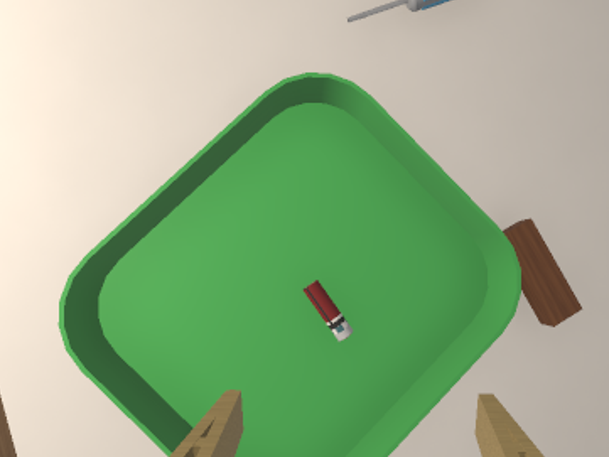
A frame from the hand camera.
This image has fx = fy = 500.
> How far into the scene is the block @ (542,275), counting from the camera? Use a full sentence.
From the lens, the block @ (542,275) is about 15.1 inches away.
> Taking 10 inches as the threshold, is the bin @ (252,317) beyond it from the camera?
Yes.
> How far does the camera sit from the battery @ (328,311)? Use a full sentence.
The camera sees the battery @ (328,311) at a depth of 15.2 inches.
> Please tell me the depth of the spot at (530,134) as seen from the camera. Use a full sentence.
As far as I can tell, the spot at (530,134) is 16.4 inches from the camera.
